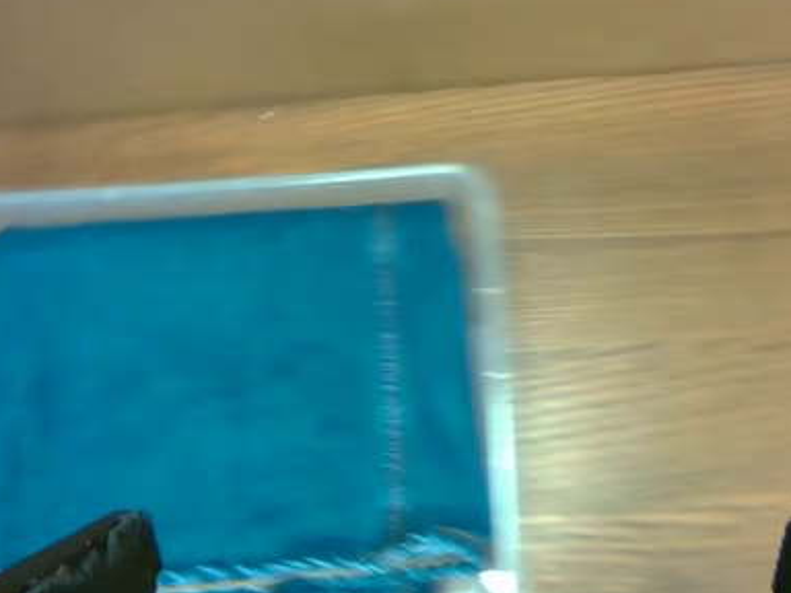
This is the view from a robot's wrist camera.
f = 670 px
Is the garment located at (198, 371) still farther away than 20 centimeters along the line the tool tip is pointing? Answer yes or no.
Yes
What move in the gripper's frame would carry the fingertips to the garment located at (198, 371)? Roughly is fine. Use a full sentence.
It's 15 centimeters to the left, 12 centimeters down and 25 centimeters forward in the gripper's frame.
